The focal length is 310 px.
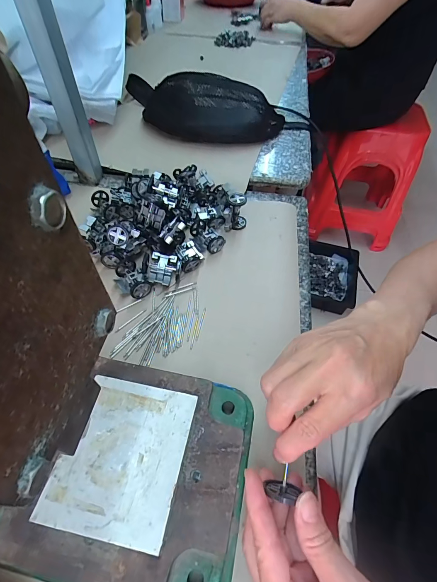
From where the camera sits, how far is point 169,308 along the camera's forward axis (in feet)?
1.236

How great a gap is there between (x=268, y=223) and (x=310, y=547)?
383mm

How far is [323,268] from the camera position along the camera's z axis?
50.39 inches

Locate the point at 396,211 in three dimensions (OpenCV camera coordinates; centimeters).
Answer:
(74.3, -33.1, 127.8)

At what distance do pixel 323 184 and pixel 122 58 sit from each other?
929mm

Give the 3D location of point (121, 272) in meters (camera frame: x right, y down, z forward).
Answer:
(-0.125, -0.024, 0.397)

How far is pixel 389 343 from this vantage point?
8.70 inches

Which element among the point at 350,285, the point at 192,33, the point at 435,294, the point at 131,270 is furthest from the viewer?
the point at 350,285

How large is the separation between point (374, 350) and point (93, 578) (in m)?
0.241

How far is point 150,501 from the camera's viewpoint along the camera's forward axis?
0.715 feet

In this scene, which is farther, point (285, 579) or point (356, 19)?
point (356, 19)

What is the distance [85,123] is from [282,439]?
0.495 m

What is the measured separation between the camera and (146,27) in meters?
0.939

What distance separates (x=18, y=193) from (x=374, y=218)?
1.445 metres

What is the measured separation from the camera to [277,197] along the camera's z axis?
0.509 metres

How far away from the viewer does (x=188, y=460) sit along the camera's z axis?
0.244 meters

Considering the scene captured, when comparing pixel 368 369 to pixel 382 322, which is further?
pixel 382 322

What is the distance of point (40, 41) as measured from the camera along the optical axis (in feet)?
1.210

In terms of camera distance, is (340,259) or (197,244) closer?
(197,244)

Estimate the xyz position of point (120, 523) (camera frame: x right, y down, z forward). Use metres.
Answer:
(-0.067, 0.160, 0.210)

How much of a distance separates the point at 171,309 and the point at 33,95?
46.5 cm

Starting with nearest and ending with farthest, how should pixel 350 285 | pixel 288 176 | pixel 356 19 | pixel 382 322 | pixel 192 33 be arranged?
pixel 382 322 < pixel 288 176 < pixel 356 19 < pixel 192 33 < pixel 350 285

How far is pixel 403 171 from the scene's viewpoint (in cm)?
112.2
